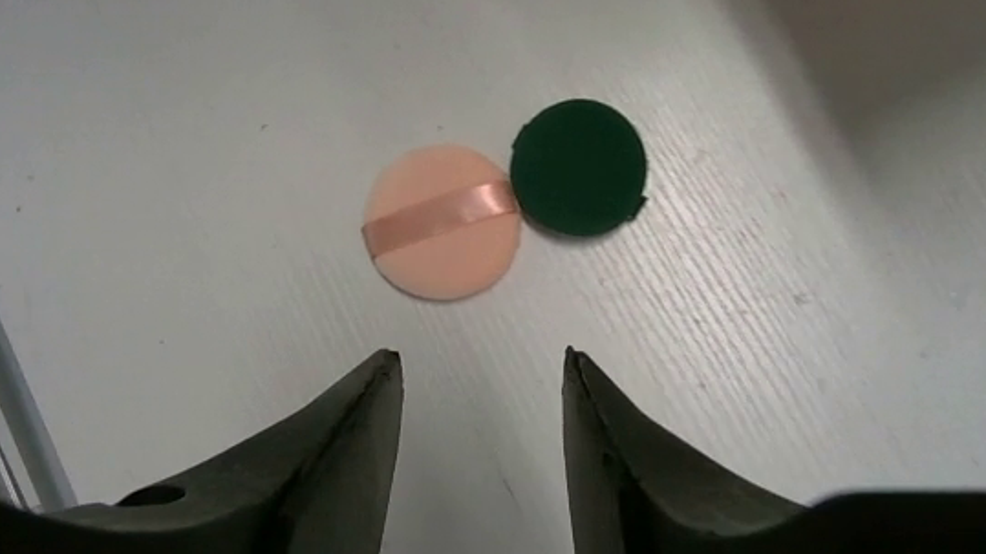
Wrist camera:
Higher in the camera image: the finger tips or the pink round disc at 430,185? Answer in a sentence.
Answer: In the camera image, the pink round disc at 430,185 appears higher than the finger tips.
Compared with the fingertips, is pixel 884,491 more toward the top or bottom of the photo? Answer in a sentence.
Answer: Pixel 884,491 is closer to the bottom edge than the fingertips.
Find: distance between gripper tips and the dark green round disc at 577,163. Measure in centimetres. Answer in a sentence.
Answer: The gap between the jaw tips and the dark green round disc at 577,163 is about 14 centimetres.
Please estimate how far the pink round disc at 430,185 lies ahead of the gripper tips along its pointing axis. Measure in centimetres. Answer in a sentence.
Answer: Moving straight along its axis, the tool tip reaches the level of the pink round disc at 430,185 after 12 centimetres.
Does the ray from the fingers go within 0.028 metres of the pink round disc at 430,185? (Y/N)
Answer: N
